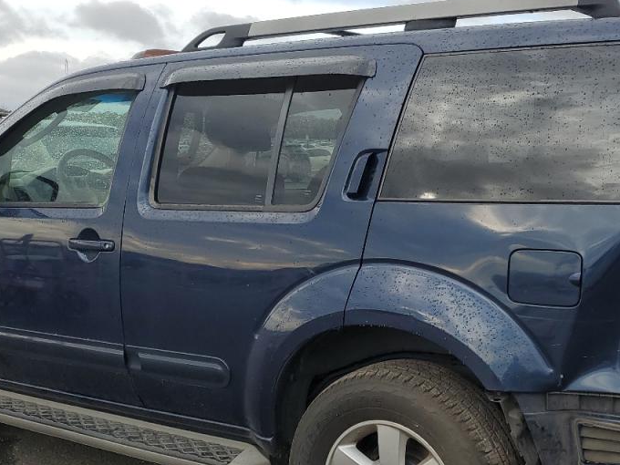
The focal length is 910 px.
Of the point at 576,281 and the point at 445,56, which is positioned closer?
the point at 576,281

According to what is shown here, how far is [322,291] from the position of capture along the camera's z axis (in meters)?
3.02

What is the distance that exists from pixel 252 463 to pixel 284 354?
44 centimetres

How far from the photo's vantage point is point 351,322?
2948 millimetres

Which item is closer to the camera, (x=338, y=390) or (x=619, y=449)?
(x=619, y=449)

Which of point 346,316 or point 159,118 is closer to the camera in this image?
point 346,316

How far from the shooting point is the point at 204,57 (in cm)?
366

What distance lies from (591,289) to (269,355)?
3.78ft

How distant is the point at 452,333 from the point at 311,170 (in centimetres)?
84

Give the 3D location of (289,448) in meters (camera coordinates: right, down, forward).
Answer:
(-0.08, 0.81, 3.36)

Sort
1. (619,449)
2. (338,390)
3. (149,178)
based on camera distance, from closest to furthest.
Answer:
(619,449), (338,390), (149,178)

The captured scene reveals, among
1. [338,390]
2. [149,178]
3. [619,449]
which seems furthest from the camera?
[149,178]

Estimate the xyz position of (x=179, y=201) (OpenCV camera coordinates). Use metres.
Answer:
(-0.50, -0.11, 3.52)

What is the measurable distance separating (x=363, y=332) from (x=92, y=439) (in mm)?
1308

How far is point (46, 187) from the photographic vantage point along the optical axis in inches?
158

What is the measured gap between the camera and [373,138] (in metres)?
3.07

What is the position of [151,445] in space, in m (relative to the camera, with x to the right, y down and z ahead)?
(-0.61, 0.82, 3.47)

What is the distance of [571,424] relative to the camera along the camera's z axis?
2.57 meters

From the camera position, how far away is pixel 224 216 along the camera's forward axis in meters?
3.34

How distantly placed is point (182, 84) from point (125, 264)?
2.46 feet

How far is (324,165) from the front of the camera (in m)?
3.18

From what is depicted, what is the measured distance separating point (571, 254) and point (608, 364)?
329 mm

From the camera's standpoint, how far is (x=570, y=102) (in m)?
2.74
